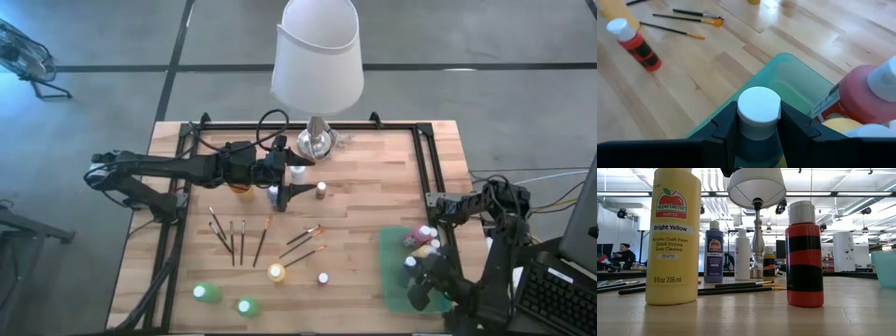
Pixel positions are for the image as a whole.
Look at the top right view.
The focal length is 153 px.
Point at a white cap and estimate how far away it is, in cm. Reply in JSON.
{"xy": [758, 123], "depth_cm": 8.2}
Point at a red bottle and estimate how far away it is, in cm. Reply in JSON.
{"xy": [858, 95], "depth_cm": 12.0}
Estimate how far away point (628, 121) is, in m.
0.250
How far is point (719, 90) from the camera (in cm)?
27.4
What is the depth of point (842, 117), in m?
0.137
